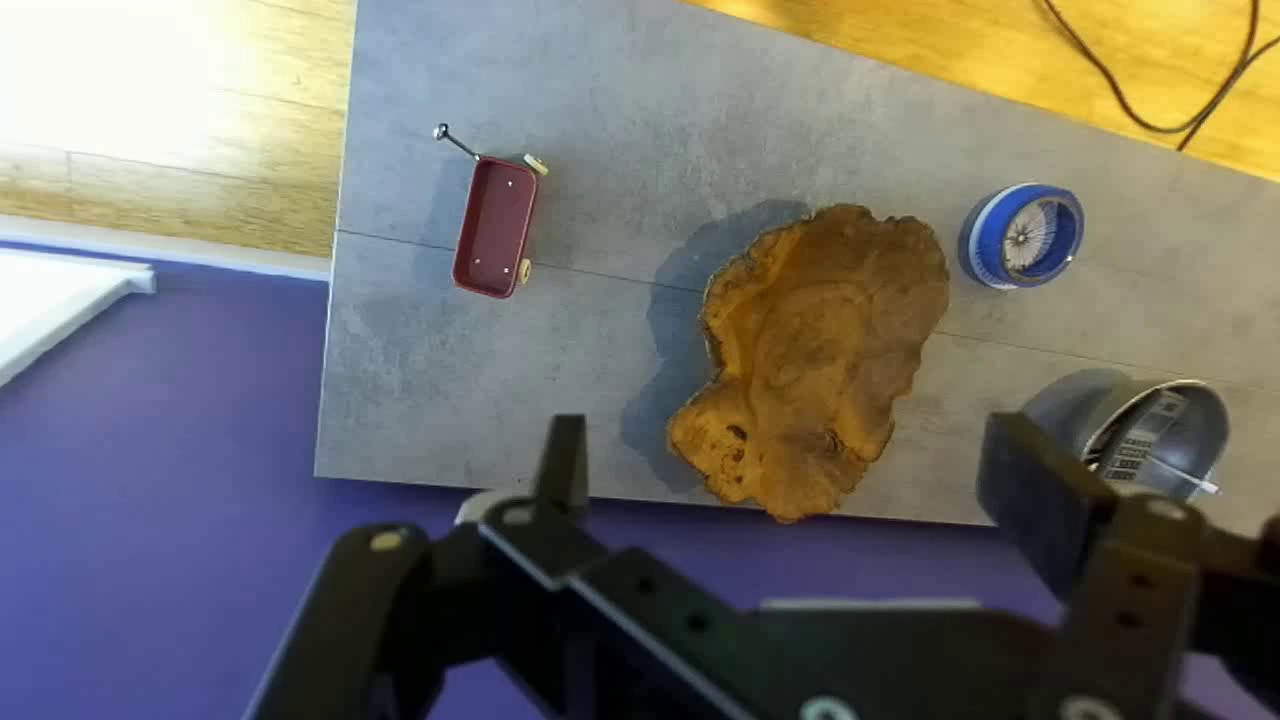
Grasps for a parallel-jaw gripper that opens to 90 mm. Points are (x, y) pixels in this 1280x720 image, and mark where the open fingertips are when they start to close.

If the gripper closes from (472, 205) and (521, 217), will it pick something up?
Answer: No

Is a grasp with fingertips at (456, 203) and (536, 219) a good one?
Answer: Yes

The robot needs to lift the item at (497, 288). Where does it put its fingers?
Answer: [[449, 213], [536, 233]]

